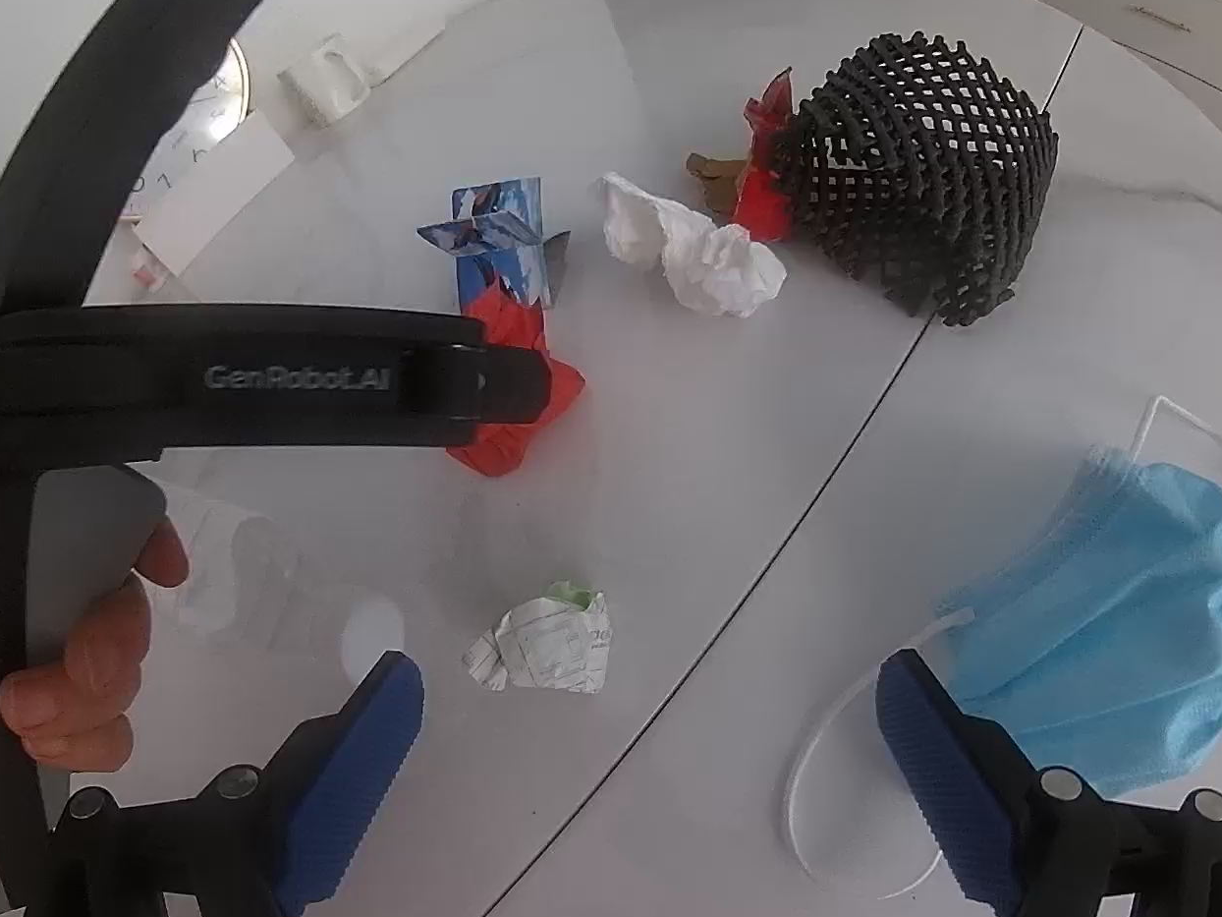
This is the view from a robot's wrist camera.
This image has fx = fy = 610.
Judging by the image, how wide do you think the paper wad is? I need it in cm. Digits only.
2.4
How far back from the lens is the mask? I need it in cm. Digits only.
9.9
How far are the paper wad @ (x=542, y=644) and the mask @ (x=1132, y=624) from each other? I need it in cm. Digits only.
14.6
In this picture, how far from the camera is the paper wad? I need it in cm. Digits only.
15.5
